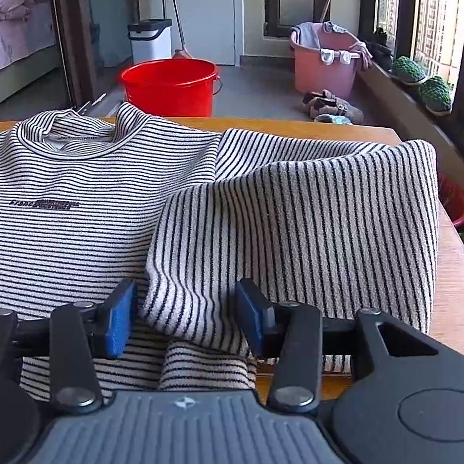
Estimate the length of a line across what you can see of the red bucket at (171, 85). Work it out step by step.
Physical size ≈ 30.0 cm
Edges: (122, 87), (214, 88)
Apparent size = sqrt((214 - 122)^2 + (88 - 87)^2) = 92 px
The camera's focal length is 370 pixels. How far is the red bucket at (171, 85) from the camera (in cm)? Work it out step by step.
Distance from the camera = focal length * physical size / apparent size = 370 * 30.0 / 92 = 120.7 cm
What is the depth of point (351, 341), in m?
0.085
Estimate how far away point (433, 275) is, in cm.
13.5
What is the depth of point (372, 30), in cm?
195.9
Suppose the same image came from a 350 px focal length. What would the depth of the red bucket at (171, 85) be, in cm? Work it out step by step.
Distance from the camera = focal length * physical size / apparent size = 350 * 30.0 / 92 = 114.1 cm
